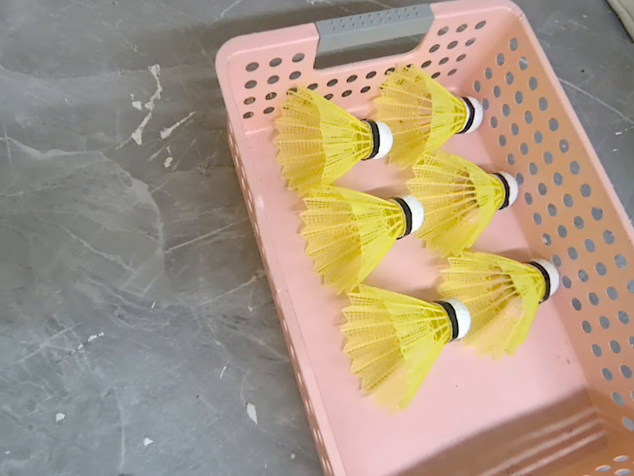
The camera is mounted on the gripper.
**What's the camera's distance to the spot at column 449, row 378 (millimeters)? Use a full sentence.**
The range from the camera to the spot at column 449, row 378 is 339mm.

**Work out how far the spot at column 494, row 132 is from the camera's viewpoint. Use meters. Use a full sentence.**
From where the picture was taken, the spot at column 494, row 132 is about 0.381m away.

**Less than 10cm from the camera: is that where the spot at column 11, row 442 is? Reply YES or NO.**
NO

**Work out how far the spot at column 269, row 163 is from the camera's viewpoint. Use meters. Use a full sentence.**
The spot at column 269, row 163 sits 0.354m from the camera.

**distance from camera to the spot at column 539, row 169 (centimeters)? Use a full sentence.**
The distance between the lens and the spot at column 539, row 169 is 35.2cm.

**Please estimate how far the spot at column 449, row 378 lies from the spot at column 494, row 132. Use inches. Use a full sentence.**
The straight-line distance between the spot at column 449, row 378 and the spot at column 494, row 132 is 6.8in.

